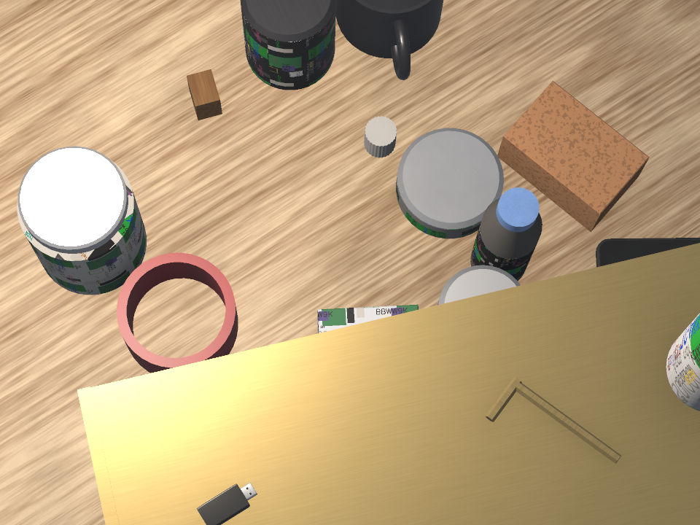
please estimate depth for the bottle at (508, 232)
Answer:
Looks like 1.27 meters.
closer one? the hex key at (552, 413) / the cap at (380, 136)
Answer:
The hex key is nearer.
What's the camera depth reading for pixel (647, 251)?
Answer:
It's roughly 1.39 meters from the lens.
